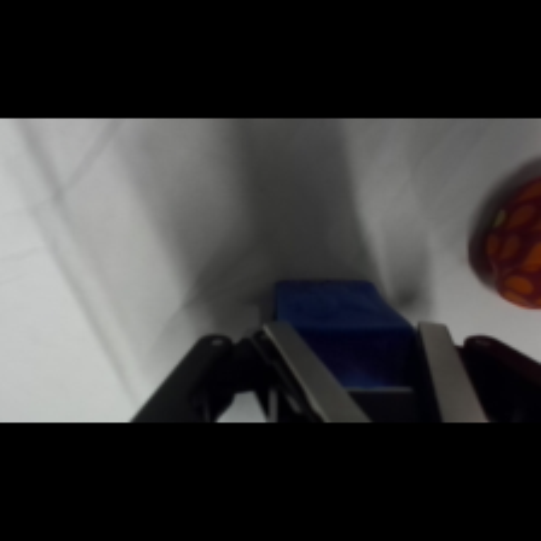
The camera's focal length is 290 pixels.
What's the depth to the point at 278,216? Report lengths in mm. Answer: 155 millimeters
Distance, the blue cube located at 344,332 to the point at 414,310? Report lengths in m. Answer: 0.079 meters
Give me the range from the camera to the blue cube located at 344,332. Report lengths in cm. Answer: 11.5 centimeters
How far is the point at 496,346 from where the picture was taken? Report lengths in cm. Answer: 10.4 centimeters
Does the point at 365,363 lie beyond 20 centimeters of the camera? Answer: nope
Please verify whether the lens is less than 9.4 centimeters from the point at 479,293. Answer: nope
